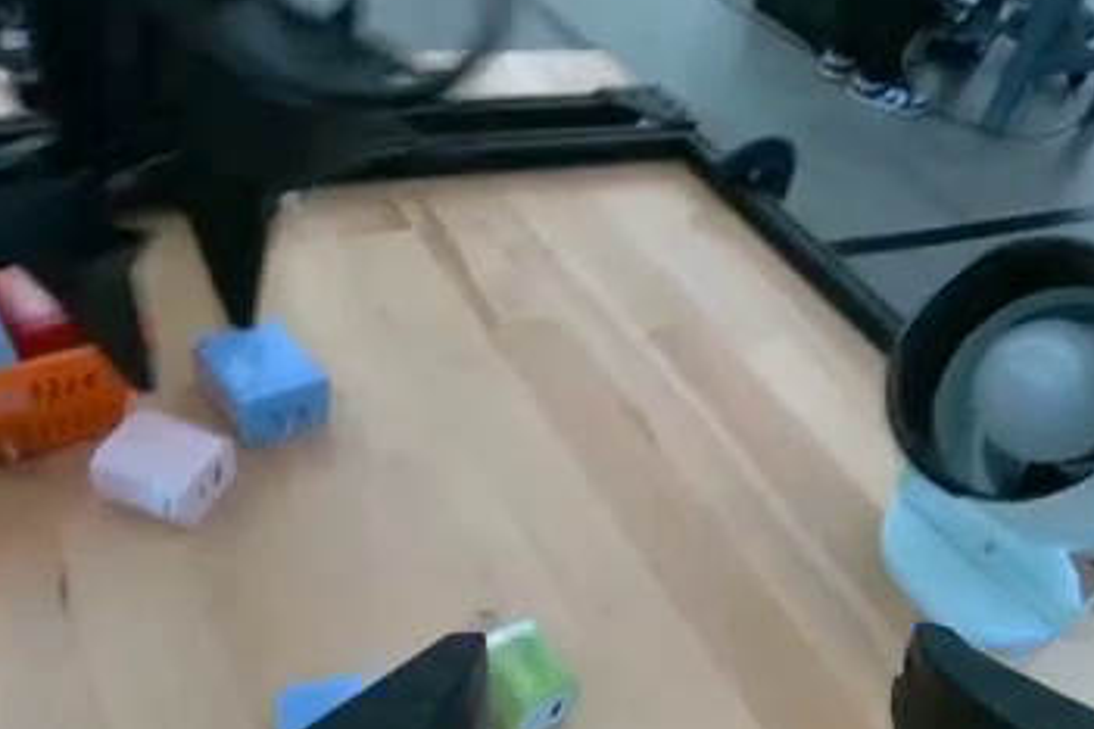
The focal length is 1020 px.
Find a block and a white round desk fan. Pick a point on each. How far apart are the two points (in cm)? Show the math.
Block: pixel (163, 462), depth ≈ 42.6 cm
White round desk fan: pixel (1051, 419), depth ≈ 40.0 cm
Offset across the image ≈ 36.3 cm
Depth offset = 42.6 − 40.0 = 2.6 cm
Straight-line distance = √(offset across the image² + depth offset²) = √(36.3² + 2.6²) = 36.4 cm
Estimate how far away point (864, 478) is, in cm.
55.4
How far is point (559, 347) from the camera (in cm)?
58.2
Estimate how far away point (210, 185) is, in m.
0.376
